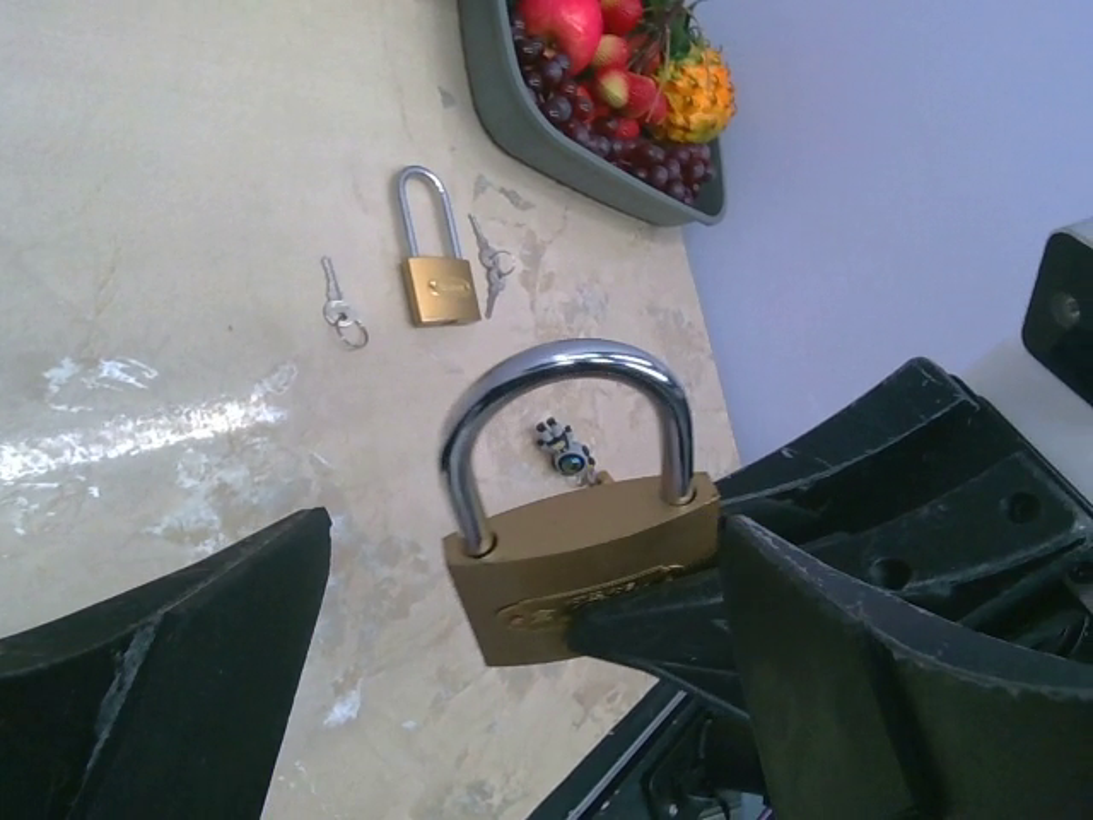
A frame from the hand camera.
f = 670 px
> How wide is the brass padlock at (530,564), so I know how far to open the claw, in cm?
Best guess: 6cm.
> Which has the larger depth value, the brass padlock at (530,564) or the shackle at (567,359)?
The brass padlock lies farther out.
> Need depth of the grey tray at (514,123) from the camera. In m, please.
Looks like 0.52m.
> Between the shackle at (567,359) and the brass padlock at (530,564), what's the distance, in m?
~0.05m
